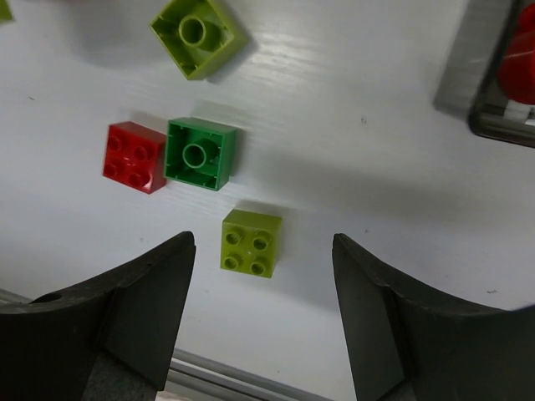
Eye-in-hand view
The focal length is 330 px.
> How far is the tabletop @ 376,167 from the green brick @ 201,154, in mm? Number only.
96
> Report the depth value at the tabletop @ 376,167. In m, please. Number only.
0.177
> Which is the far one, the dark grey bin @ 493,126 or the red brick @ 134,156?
red brick
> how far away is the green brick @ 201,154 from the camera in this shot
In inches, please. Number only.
7.1
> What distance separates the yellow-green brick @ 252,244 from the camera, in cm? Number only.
18.4
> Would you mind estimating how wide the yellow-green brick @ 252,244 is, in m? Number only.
0.032
